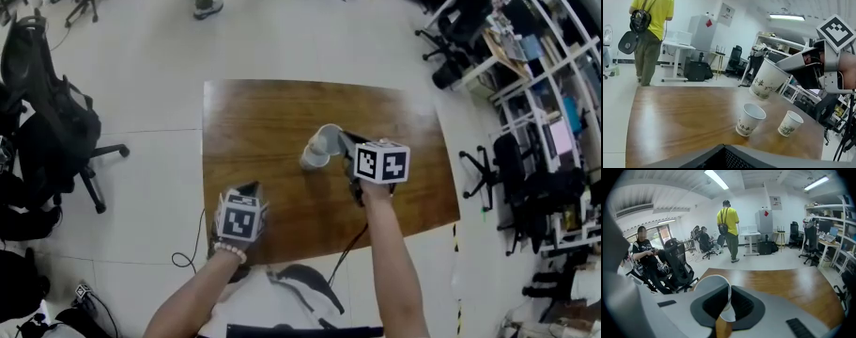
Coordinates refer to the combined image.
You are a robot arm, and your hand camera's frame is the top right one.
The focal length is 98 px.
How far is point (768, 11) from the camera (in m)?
3.09
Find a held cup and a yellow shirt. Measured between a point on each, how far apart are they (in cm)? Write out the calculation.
Held cup: pixel (768, 77), depth: about 20.0 cm
Yellow shirt: pixel (654, 15), depth: about 83.7 cm
Difference across the image: about 132.0 cm
Depth difference = 83.7 - 20.0 = 63.7 cm
Straight-line distance = sqrt(difference across the image^2 + depth difference^2) = sqrt(132.0^2 + 63.7^2) = 146.6 cm
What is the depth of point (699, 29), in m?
2.01
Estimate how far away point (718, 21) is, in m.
2.49
